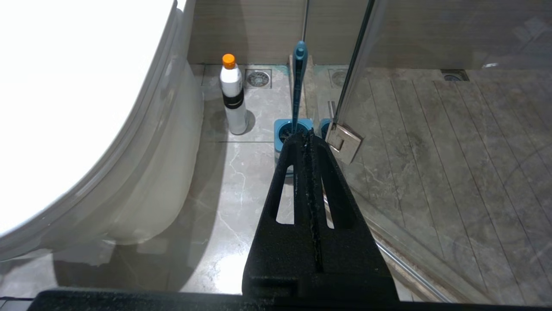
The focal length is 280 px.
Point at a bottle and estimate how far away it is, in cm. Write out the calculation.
Position in the image: (230, 74)
Edge pixels: (223, 95), (243, 92)
Size in the image = √((243 - 223)² + (95 - 92)²) = 20 px
Actual size ≈ 5.2 cm
Depth = focal length × actual size / size in the image = 280 × 5.2 / 20 = 72.8 cm
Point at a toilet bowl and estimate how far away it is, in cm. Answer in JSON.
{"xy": [102, 97], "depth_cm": 38.7}
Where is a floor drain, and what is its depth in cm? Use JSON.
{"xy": [257, 78], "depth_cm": 93.4}
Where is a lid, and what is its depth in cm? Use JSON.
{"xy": [77, 55], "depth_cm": 44.1}
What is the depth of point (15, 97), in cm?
40.1
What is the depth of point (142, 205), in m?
0.579
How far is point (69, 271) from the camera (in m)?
0.656
